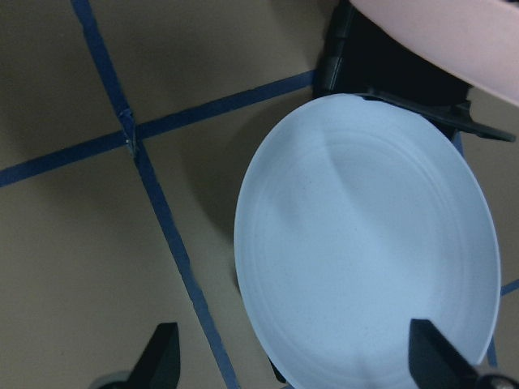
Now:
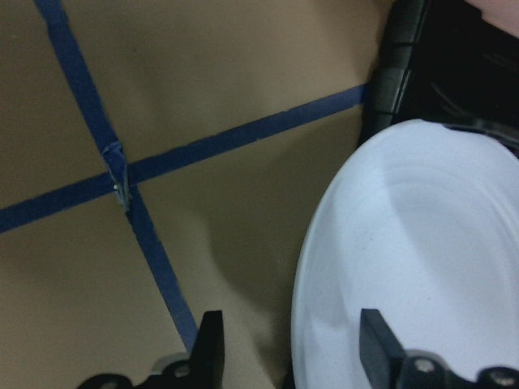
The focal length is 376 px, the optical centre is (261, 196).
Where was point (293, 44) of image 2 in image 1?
[258, 40]
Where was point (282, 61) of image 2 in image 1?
[249, 52]
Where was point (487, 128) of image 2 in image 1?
[379, 93]
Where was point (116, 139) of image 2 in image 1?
[128, 107]
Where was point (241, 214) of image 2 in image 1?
[219, 166]
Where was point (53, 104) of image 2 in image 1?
[85, 81]
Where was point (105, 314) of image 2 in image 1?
[118, 235]
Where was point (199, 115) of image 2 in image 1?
[187, 91]
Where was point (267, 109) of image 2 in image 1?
[238, 87]
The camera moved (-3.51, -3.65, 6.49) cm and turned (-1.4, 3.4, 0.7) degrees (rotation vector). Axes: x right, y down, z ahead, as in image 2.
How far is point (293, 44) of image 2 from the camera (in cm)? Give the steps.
In image 1: (258, 40)
Lens distortion: small
Without the rotation = (258, 40) rotated by (1.4, -3.4, -0.7) degrees = (234, 29)
Disparity in x = 234 − 293 = -59 px
Pixels from centre = 234 − 261 = -27 px
Depth = (focal length × move right − pixels from centre × move ahead) / disparity = (376 × (-3.51) − (-27) × 6.49) / (-59) = (-1319.76 − (-175.23)) / (-59) = -1144.53 / (-59) = 19.4 cm
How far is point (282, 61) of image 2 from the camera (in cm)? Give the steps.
In image 1: (249, 52)
Lens distortion: small
Without the rotation = (249, 52) rotated by (1.4, -3.4, -0.7) degrees = (225, 41)
Disparity in x = 225 − 282 = -57 px
Pixels from centre = 225 − 261 = -36 px
Depth = (focal length × move right − pixels from centre × move ahead) / disparity = (376 × (-3.51) − (-36) × 6.49) / (-57) = (-1319.76 − (-233.64)) / (-57) = -1086.12 / (-57) = 19.1 cm
